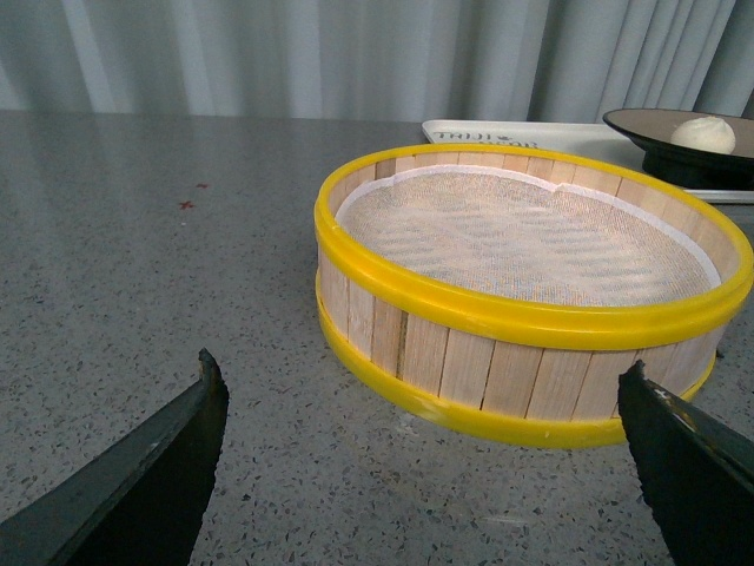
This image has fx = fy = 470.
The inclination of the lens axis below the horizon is 31 degrees.
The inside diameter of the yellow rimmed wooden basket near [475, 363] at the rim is 8.4 inches.
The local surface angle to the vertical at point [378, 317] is 2 degrees.
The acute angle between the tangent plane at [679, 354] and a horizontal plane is 89 degrees.
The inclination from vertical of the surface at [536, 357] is 1 degree.
